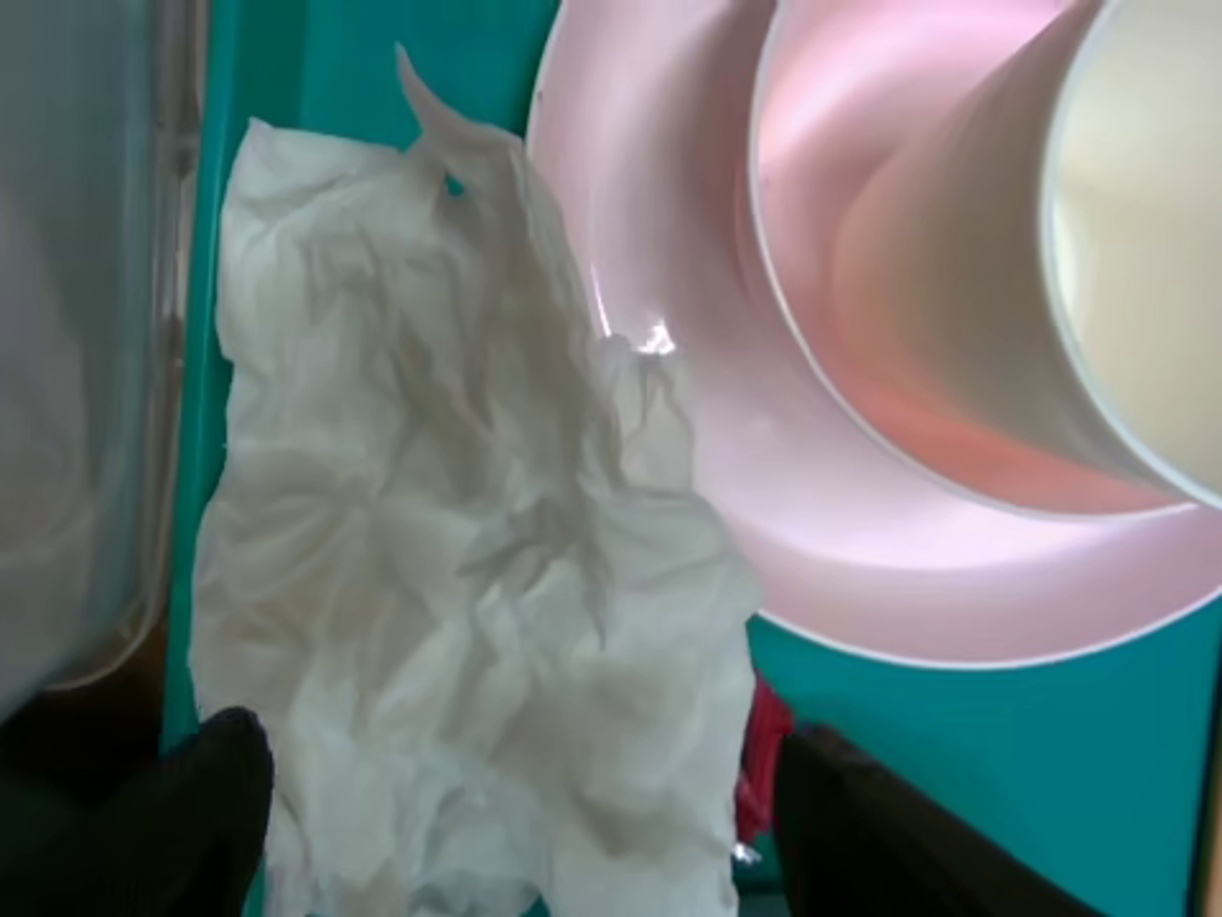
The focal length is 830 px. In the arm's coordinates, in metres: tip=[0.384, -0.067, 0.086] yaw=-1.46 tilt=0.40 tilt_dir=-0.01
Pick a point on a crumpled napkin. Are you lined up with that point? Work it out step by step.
Crumpled napkin: at (472, 510)
Where the gripper would land: (510, 649)
Offset right in the picture ~ -0.007 m
Offset up in the picture ~ 0.023 m
Picture right, in the arm's axes = (cos(yaw), sin(yaw)) = (cos(-1.46), sin(-1.46)) = (0.111, -0.994)
Picture up, in the arm's axes = (-sin(yaw), cos(yaw)) = (0.994, 0.111)
Move = offset right * picture right + offset up * picture up = -0.007 * (0.111, -0.994) + 0.023 * (0.994, 0.111) = (0.022, 0.010) m
New position = tip + move = (0.384, -0.067) + (0.022, 0.010) = (0.406, -0.057) m
Distance to move = sqrt(0.022**2 + 0.010**2) = 0.024 m
Lined up (within 0.02 m)? 0.024 >= 0.02, so no
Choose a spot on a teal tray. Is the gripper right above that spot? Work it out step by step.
Teal tray: at (1136, 790)
Where the gripper would land: (510, 649)
Offset right in the picture ~ 0.152 m
Offset up in the picture ~ -0.050 m
Picture right, in the arm's axes = (cos(yaw), sin(yaw)) = (cos(-1.46), sin(-1.46)) = (0.111, -0.994)
Picture up, in the arm's axes = (-sin(yaw), cos(yaw)) = (0.994, 0.111)
Move = offset right * picture right + offset up * picture up = 0.152 * (0.111, -0.994) + (-0.050) * (0.994, 0.111) = (-0.033, -0.157) m
New position = tip + move = (0.384, -0.067) + (-0.033, -0.157) = (0.351, -0.224) m
Distance to move = sqrt((-0.033)**2 + (-0.157)**2) = 0.160 m
Lined up (within 0.02 m)? 0.160 >= 0.02, so no
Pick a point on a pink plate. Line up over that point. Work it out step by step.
Pink plate: at (831, 523)
Where the gripper would land: (510, 649)
Offset right in the picture ~ 0.071 m
Offset up in the picture ~ 0.016 m
Picture right, in the arm's axes = (cos(yaw), sin(yaw)) = (cos(-1.46), sin(-1.46)) = (0.111, -0.994)
Picture up, in the arm's axes = (-sin(yaw), cos(yaw)) = (0.994, 0.111)
Move = offset right * picture right + offset up * picture up = 0.071 * (0.111, -0.994) + 0.016 * (0.994, 0.111) = (0.024, -0.069) m
New position = tip + move = (0.384, -0.067) + (0.024, -0.069) = (0.408, -0.136) m
Distance to move = sqrt(0.024**2 + (-0.069)**2) = 0.073 m
Lined up already (within 0.02 m)? 0.073 >= 0.02, so no
